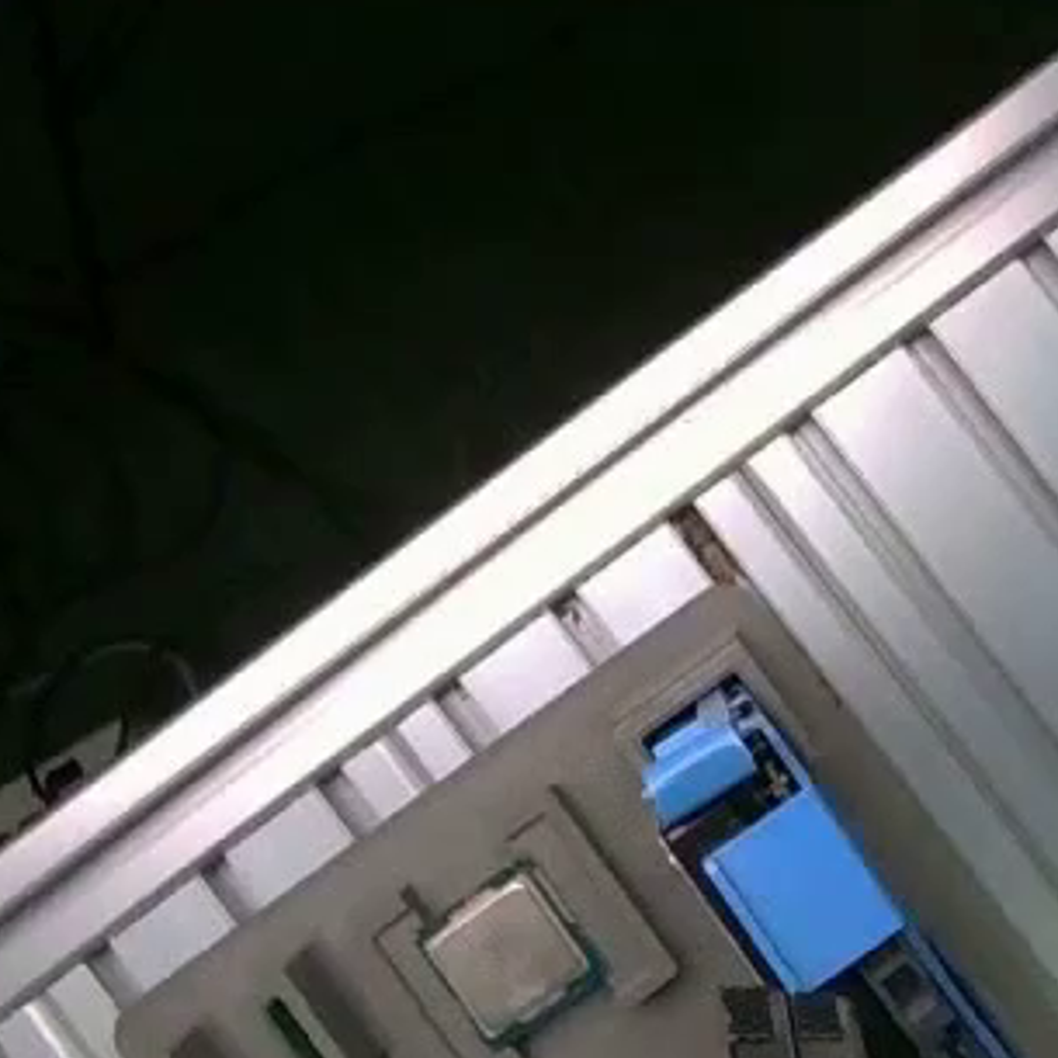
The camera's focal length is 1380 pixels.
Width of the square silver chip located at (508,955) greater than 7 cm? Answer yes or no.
no

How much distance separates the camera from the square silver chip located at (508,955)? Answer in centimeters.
35.0 cm

